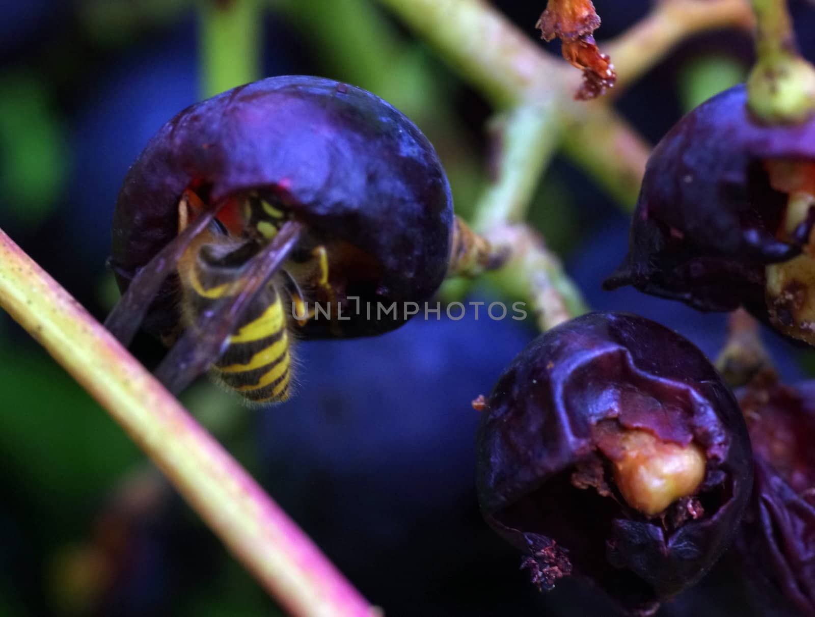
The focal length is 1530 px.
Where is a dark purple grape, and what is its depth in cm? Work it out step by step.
Location: (309, 181)
Edge pixels: (130, 168), (451, 210)
Size in pixels = sqrt((451 - 130)^2 + (210 - 168)^2) = 324 px
Actual size ≈ 1.6 cm
Distance = focal length * actual size / size in pixels = 1530 * 1.6 / 324 = 7.6 cm
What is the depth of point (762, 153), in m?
0.069
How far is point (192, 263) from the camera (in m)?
0.079
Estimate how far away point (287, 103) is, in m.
0.075
